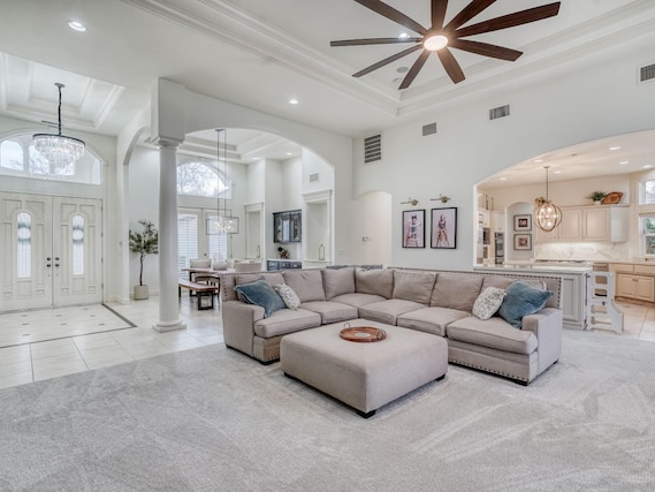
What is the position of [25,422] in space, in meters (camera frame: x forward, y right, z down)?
(2.63, -2.26, 1.32)

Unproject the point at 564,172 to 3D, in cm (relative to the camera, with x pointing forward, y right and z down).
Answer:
(764, 539, -168)

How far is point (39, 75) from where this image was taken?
5.41 metres

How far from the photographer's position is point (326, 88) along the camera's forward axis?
205 inches

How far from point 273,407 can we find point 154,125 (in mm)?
4301

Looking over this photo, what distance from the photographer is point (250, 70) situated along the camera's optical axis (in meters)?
4.66

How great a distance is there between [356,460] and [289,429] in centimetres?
58

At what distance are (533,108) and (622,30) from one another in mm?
1284

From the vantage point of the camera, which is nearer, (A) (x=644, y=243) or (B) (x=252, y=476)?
(B) (x=252, y=476)

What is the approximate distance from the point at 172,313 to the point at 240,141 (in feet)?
18.4

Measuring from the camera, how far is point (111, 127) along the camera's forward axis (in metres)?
7.22

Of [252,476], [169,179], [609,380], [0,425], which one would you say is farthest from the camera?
[169,179]

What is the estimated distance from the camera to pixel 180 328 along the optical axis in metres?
5.30

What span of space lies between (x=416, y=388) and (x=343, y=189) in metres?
5.25

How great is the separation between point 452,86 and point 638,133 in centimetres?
253

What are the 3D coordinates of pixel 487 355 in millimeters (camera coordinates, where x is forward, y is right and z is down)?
(3412, 1616, 1101)

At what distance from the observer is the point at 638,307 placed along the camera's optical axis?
6.96m

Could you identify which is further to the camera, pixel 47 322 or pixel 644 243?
pixel 644 243

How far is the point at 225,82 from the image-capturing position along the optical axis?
5.03 metres

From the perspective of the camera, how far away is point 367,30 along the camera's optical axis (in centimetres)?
412

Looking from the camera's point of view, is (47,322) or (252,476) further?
(47,322)

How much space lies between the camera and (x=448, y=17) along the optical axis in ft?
12.8

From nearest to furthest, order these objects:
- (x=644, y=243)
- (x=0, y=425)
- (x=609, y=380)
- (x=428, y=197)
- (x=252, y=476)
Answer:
1. (x=252, y=476)
2. (x=0, y=425)
3. (x=609, y=380)
4. (x=428, y=197)
5. (x=644, y=243)
